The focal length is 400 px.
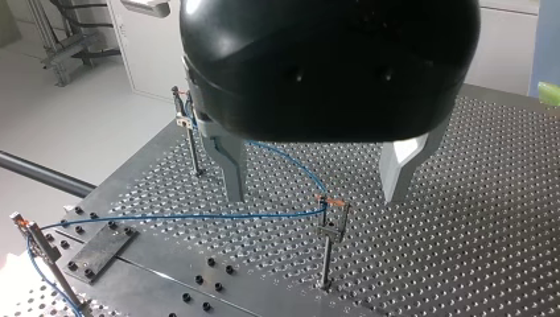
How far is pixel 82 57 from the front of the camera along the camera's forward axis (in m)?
2.282

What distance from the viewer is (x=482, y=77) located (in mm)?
1200

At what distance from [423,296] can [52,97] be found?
218.9 centimetres

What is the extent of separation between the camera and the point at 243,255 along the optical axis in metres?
0.583

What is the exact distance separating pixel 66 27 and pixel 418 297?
2358mm

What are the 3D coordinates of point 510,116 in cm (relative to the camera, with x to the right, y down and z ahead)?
(47.3, -11.3, 84.4)

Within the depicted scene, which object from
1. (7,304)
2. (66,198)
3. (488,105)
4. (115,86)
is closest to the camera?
(7,304)

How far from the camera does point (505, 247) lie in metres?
0.598

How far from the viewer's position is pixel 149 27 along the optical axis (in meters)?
1.826

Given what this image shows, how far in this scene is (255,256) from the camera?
22.92 inches

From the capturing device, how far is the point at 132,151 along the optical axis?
1806mm

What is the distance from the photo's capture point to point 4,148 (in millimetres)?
1825

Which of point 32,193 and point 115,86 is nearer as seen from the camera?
point 32,193

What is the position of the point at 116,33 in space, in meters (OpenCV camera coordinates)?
(-0.802, -0.657, 1.927)

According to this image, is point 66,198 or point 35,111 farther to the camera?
point 35,111

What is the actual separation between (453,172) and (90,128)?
1732 mm

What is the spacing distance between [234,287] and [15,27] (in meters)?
2.854
